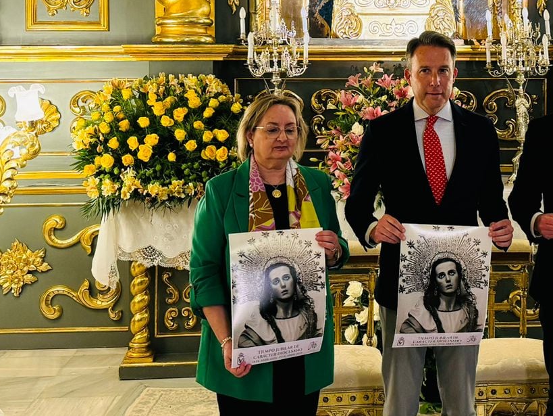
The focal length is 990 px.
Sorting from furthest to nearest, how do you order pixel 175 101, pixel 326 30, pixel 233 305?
pixel 326 30
pixel 175 101
pixel 233 305

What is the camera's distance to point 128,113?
5.49m

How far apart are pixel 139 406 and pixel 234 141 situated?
146 cm

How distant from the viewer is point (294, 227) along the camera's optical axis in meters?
3.07

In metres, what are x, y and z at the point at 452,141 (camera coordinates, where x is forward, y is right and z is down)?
(3.19, 0.57, -0.21)

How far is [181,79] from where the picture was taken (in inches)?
222

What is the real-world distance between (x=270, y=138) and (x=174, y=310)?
3017mm

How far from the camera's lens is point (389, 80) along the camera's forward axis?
16.5ft

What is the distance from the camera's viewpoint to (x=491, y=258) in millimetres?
4361

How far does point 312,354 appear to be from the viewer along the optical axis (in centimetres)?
311

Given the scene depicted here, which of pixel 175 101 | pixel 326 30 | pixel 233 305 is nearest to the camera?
pixel 233 305

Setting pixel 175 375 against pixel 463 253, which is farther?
pixel 175 375

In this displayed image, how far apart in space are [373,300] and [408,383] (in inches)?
61.2

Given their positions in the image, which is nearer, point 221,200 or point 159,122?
point 221,200

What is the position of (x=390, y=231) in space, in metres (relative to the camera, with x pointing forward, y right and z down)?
(3.11, 0.36, 0.07)

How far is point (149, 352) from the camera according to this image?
5.77 m

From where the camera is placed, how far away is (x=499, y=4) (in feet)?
20.5

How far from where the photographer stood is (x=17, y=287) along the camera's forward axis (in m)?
6.30

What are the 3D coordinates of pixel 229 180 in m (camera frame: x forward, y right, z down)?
(3.06, -0.14, -0.09)

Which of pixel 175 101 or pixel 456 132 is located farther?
pixel 175 101

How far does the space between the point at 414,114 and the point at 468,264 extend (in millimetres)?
514

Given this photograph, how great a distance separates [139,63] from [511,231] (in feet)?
11.5

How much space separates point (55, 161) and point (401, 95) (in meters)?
2.40
